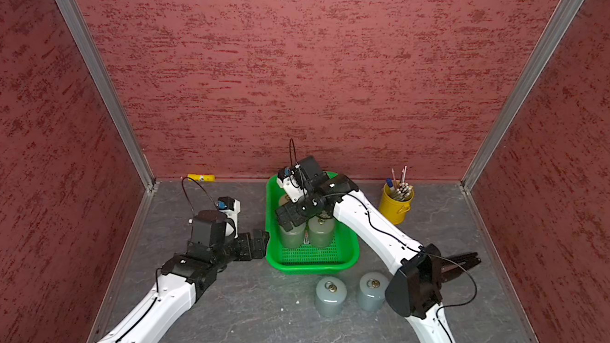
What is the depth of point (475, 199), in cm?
125.3
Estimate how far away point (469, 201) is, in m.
1.248
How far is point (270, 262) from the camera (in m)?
0.912
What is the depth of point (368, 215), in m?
0.645
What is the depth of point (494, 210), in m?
1.126
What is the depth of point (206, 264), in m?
0.610
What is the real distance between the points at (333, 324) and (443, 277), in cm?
35.1
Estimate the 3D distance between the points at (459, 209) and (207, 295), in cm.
89.3
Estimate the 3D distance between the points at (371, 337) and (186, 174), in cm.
85.2
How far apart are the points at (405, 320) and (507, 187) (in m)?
0.668
